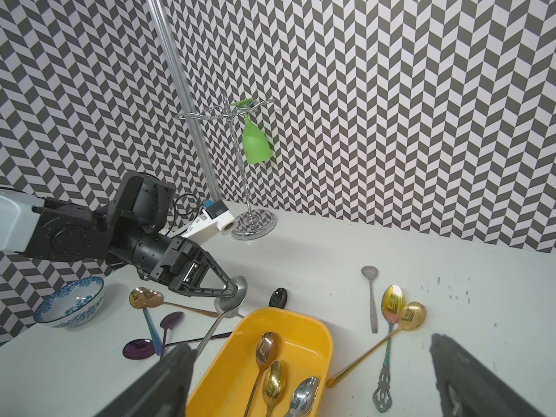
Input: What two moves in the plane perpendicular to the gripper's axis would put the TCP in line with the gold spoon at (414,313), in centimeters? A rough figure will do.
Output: Move 20 centimeters to the right and 25 centimeters down.
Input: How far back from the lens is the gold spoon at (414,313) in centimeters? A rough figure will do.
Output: About 42 centimeters from the camera.
